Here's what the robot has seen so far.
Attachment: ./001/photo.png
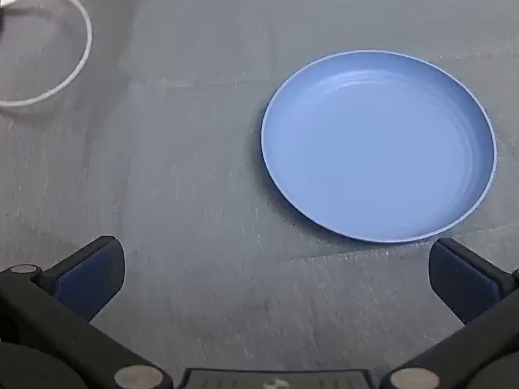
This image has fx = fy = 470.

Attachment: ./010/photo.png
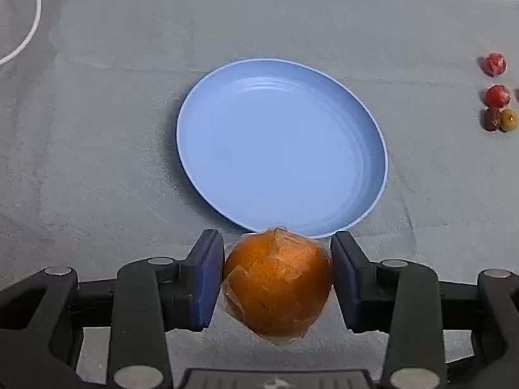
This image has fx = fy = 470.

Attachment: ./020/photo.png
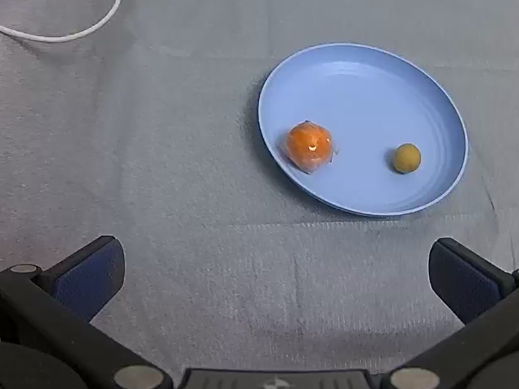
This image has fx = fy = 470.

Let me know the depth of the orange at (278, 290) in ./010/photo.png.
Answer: 4.7 in
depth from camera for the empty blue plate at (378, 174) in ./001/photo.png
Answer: 15.1 in
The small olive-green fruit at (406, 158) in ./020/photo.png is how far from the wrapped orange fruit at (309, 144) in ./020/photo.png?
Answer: 3.6 in
